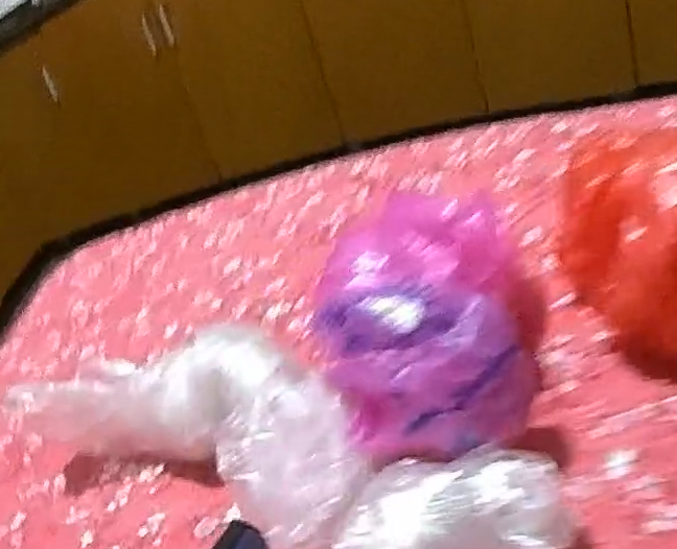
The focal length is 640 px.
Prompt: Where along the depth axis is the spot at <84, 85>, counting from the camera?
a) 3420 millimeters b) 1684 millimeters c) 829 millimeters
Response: b

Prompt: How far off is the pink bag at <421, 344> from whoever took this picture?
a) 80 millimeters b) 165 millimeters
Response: b

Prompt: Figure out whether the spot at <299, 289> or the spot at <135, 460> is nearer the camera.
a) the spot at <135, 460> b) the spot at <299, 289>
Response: a

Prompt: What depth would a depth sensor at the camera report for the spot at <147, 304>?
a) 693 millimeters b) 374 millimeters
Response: b

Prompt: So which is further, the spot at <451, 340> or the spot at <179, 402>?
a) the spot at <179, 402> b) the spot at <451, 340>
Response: a

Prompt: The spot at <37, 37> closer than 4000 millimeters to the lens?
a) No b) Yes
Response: b

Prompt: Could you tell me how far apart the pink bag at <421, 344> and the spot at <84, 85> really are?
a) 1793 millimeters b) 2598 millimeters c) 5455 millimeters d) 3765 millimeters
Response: a

